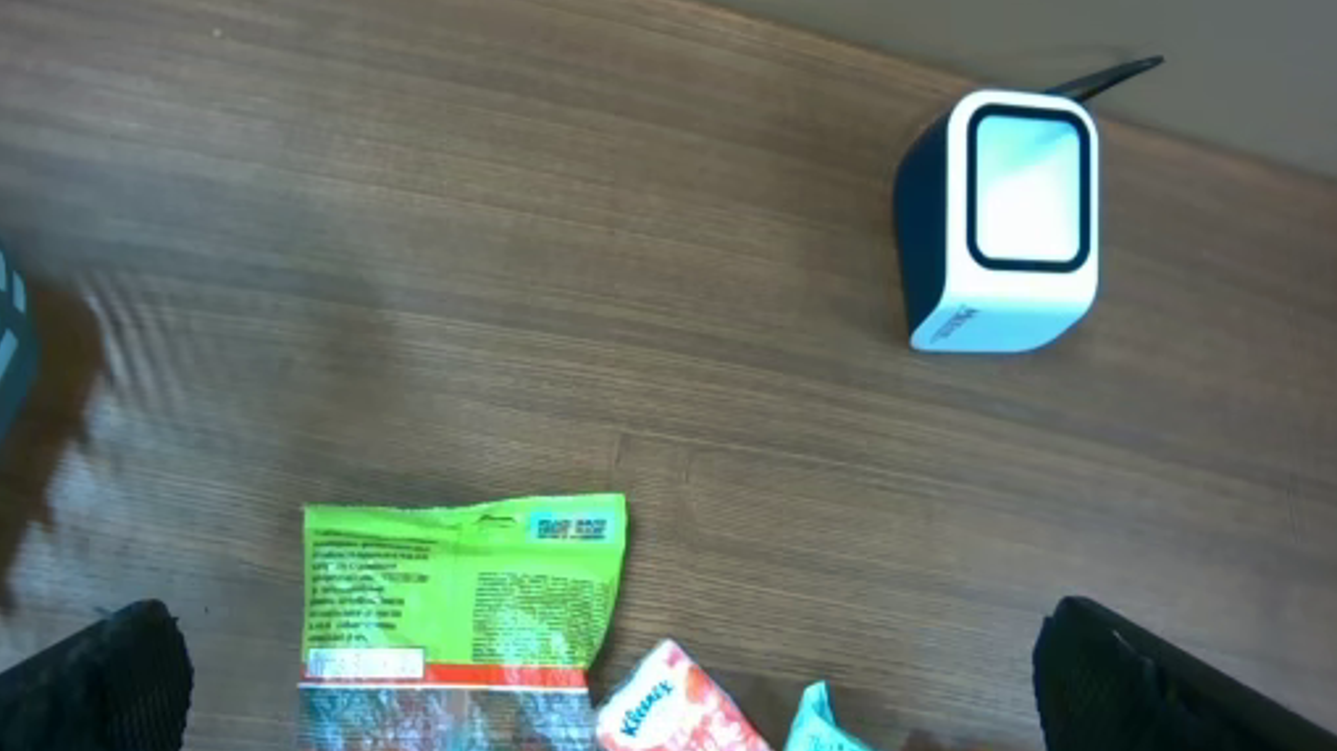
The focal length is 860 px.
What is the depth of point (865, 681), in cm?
41.1
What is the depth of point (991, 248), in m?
0.43
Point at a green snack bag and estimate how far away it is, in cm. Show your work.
Position in the image: (460, 594)
Opposite edges: (302, 650), (591, 656)
Span in pixels = sqrt((591 - 302)^2 + (656 - 650)^2) = 289 px
Actual span ≈ 12.0 cm
Depth = focal length * actual span / span in pixels = 860 * 12.0 / 289 = 35.7 cm
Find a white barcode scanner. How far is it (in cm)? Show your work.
Position in the image: (996, 177)
Opposite edges: (902, 165), (1096, 220)
Span in pixels = sqrt((1096 - 902)^2 + (220 - 165)^2) = 202 px
Actual span ≈ 10.3 cm
Depth = focal length * actual span / span in pixels = 860 * 10.3 / 202 = 43.9 cm
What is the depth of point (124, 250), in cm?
41.4
